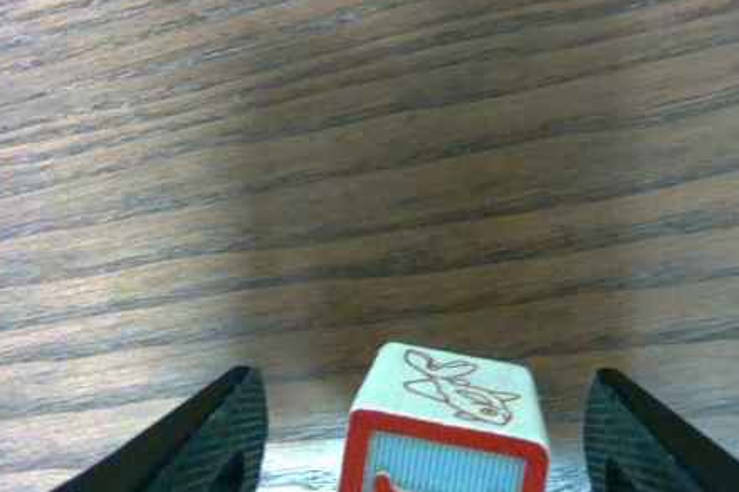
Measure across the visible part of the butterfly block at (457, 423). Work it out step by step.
Real span ≈ 2.9 cm
Edge pixels: (350, 423), (543, 423)
Span in pixels = 543 − 350 = 193 px
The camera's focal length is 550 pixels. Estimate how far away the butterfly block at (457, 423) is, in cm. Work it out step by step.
Depth = focal length × real span ÷ span in pixels = 550 × 2.9 ÷ 193 = 8.3 cm
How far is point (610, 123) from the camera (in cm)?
10.2
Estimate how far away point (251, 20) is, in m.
0.108
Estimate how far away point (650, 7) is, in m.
0.100
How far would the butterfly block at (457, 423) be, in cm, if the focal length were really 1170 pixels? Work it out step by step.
Depth = focal length × real span ÷ span in pixels = 1170 × 2.9 ÷ 193 = 17.6 cm
